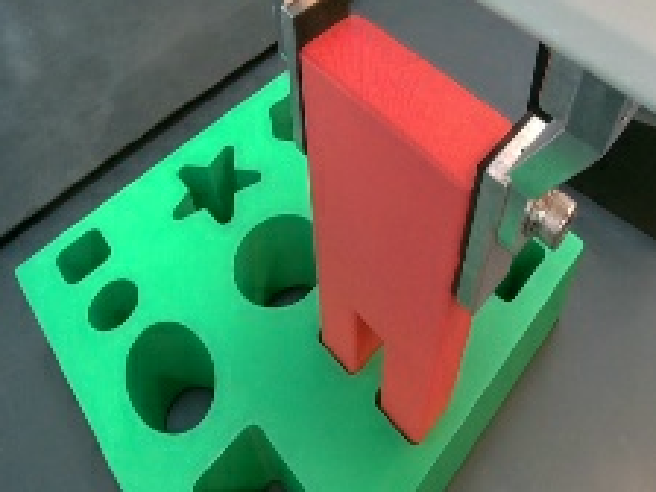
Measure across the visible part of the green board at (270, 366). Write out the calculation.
Physical size ≈ 23.6 cm
Endpoints: (69, 231), (446, 485)
Size in pixels = √((446 - 69)² + (485 - 231)²) = 455 px
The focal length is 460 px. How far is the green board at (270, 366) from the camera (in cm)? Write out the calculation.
Depth = focal length × physical size / size in pixels = 460 × 23.6 / 455 = 23.9 cm
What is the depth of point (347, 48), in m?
0.14
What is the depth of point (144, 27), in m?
0.40
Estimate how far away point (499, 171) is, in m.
0.10
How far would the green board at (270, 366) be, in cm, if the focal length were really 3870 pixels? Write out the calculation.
Depth = focal length × physical size / size in pixels = 3870 × 23.6 / 455 = 200.7 cm
